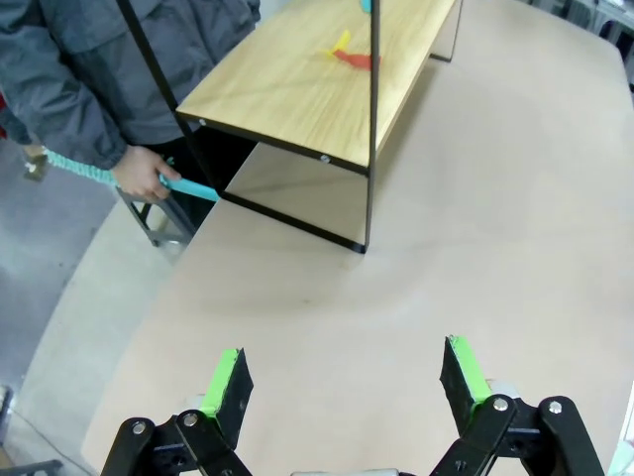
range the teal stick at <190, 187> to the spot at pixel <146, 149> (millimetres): 120
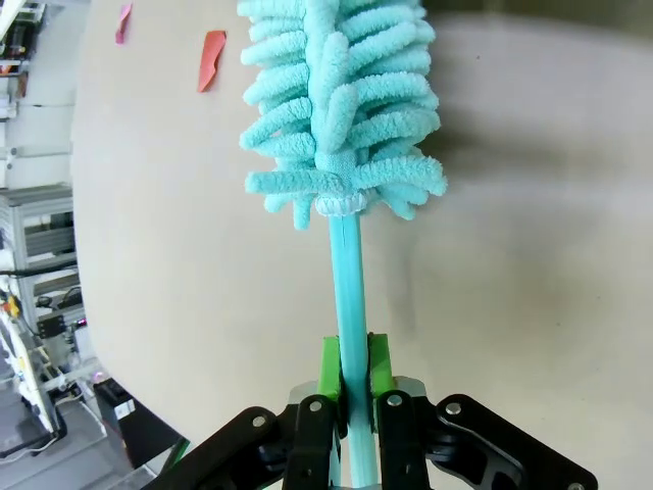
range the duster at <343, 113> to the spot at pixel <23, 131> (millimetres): 3347
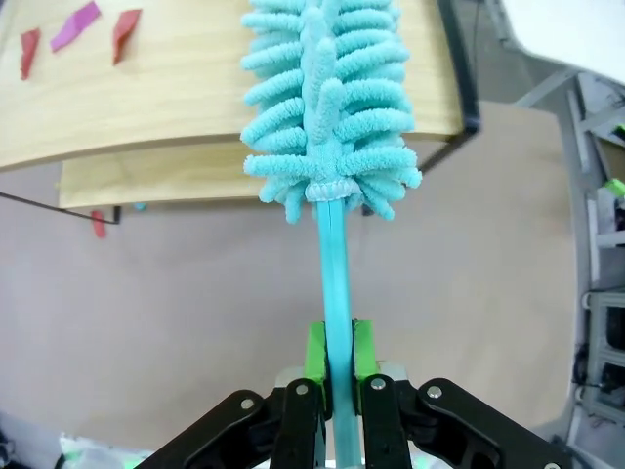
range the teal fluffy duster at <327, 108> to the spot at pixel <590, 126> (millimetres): 1953
